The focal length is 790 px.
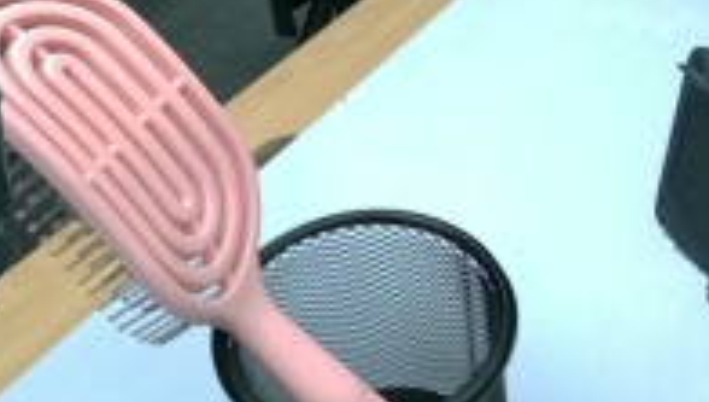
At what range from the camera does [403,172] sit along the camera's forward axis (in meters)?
0.45

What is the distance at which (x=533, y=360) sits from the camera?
340 millimetres

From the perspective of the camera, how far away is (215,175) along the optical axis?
0.793 feet

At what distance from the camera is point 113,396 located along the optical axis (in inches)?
14.05

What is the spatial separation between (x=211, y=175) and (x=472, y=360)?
11.2cm

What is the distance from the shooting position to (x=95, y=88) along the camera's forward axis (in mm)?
214

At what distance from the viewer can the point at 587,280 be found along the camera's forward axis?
368 millimetres

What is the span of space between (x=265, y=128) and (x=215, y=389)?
22.2cm

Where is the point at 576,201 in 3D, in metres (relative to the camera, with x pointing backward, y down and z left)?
(-0.408, -0.001, -0.110)

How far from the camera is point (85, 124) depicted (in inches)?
8.20

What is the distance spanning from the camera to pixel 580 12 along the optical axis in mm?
544

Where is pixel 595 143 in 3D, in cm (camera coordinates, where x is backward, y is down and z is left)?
(-44.0, -3.2, -12.9)

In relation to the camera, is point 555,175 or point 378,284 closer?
point 378,284

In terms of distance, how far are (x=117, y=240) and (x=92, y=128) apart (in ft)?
0.10

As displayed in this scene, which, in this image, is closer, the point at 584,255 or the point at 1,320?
the point at 584,255

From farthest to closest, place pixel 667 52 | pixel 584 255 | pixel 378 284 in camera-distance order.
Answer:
pixel 667 52
pixel 584 255
pixel 378 284

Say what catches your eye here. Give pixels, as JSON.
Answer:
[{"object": "mesh cup", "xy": [374, 378]}]

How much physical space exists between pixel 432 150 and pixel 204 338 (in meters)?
0.17
